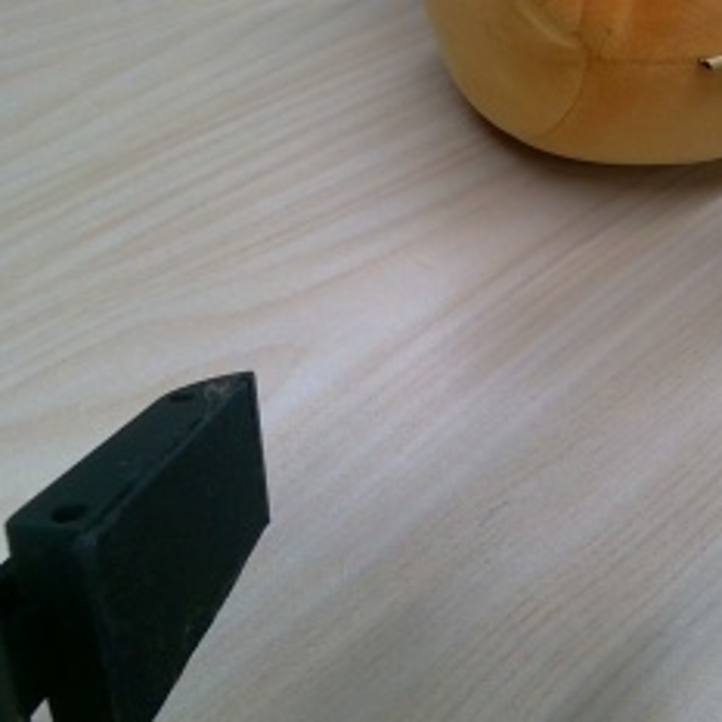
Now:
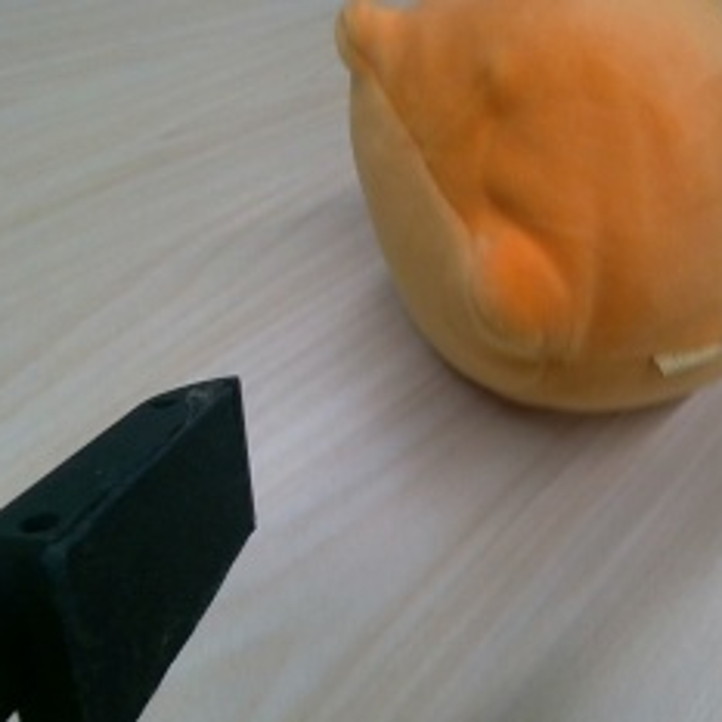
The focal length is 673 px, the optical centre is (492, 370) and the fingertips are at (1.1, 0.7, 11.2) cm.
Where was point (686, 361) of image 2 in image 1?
out of view
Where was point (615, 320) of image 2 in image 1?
[659, 4]
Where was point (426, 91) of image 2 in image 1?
out of view
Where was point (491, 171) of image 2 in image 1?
out of view
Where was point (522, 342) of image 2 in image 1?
[560, 20]
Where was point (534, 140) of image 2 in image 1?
out of view
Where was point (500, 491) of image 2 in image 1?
[531, 244]
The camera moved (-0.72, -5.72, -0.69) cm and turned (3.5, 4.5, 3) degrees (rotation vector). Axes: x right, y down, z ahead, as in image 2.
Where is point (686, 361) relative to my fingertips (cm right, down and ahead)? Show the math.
Match in image 1: out of view, so can't triangulate
Depth ≈ 15.9 cm
Right of the camera = (x − centre x) × depth ÷ focal length = (686 − 492) × 15.9 ÷ 673 = 4.6 cm
Down from the camera = (y − centre y) × depth ÷ focal length = (361 − 370) × 15.9 ÷ 673 = -0.2 cm
From the fingertips = (right, down, depth) − fingertips = (4.6, -0.2, 15.9) − (1.1, 0.7, 11.2) = (3.5, -0.9, 4.7) cm
Between the fingers? no
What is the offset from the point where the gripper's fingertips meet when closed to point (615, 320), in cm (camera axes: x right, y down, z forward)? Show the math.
Match in image 1: (659, 4)
Lens distortion: small
Corrected for the turn = (659, 4) rotated by (-3.5, -4.5, -3) degrees = (582, 54)
Disparity in y = 54 − 320 = -266 px
Pixels from centre = 54 − 370 = -316 px
Depth = (focal length × move down − pixels from centre × move ahead) ÷ disparity = (673 × (-5.72) − (-316) × (-0.69)) ÷ (-266) = (-3849.56 − 218.04) ÷ (-266) = -4067.6 ÷ (-266) = 15.3 cm
Right of the camera = (x − centre x) × depth ÷ focal length = (615 − 492) × 15.3 ÷ 673 = 2.8 cm
Down from the camera = (y − centre y) × depth ÷ focal length = (320 − 370) × 15.3 ÷ 673 = -1.1 cm
From the fingertips = (right, down, depth) − fingertips = (2.8, -1.1, 15.3) − (1.1, 0.7, 11.2) = (1.7, -1.8, 4.1) cm
Between the fingers? no
